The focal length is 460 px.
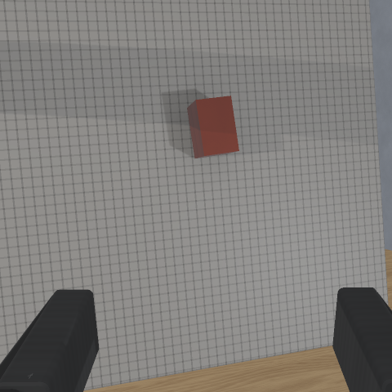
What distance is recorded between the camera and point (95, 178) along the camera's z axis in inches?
16.92

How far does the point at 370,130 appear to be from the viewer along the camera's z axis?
1.583 feet

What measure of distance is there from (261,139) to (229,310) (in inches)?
6.93

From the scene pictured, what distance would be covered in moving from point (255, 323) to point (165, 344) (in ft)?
0.305

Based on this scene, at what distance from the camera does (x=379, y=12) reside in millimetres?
978

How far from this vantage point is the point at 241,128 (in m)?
0.455

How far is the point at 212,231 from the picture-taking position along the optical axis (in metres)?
0.453

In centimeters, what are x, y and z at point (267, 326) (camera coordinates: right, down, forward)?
(7.4, 13.4, 46.6)

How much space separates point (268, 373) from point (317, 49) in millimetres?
1147

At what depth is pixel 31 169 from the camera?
0.419 m

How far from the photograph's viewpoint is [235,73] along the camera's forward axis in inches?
17.81

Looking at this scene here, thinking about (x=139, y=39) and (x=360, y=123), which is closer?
(x=139, y=39)

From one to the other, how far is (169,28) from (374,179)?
265 millimetres

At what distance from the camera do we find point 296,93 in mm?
465

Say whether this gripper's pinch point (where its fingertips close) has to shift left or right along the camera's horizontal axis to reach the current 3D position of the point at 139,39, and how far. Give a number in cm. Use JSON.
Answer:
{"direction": "left", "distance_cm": 5.9}

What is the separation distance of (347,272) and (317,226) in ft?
0.204

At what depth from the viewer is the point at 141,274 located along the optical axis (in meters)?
0.440

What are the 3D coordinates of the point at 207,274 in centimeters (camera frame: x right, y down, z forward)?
(1.2, 7.7, 45.3)

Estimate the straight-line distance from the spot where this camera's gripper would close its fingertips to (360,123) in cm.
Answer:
41.3

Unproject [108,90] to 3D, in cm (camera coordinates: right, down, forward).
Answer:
(-8.2, -9.9, 43.0)

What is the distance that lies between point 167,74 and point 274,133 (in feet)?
0.397
